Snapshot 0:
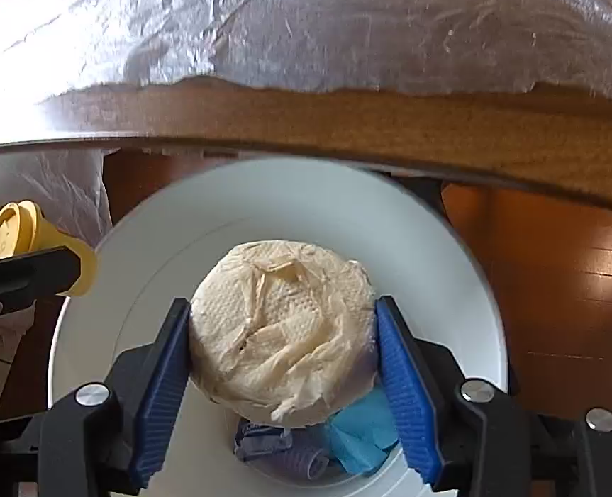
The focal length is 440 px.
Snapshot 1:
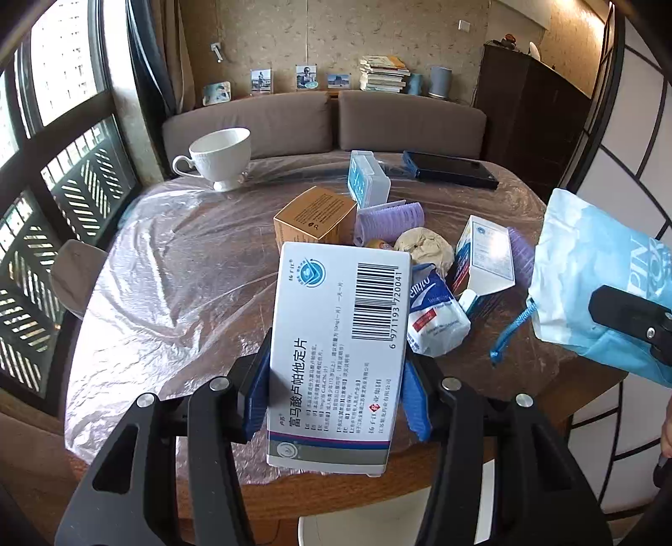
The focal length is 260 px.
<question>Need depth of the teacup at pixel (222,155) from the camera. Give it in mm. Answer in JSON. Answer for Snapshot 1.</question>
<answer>{"estimate_mm": 265}</answer>
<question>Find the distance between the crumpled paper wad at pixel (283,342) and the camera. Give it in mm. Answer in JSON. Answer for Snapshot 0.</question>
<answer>{"estimate_mm": 108}</answer>
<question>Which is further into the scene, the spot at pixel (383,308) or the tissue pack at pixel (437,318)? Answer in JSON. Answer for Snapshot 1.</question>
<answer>{"estimate": "tissue pack at pixel (437,318)"}</answer>
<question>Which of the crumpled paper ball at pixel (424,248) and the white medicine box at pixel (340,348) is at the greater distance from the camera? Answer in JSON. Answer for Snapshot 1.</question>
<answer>{"estimate": "crumpled paper ball"}</answer>
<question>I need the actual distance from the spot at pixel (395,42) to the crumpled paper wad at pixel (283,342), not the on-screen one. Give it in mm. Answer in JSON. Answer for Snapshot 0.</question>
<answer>{"estimate_mm": 144}</answer>
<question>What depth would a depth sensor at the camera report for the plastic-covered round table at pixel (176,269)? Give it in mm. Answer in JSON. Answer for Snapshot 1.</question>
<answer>{"estimate_mm": 234}</answer>
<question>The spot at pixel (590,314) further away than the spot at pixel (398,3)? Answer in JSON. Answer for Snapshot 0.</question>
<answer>{"estimate": true}</answer>
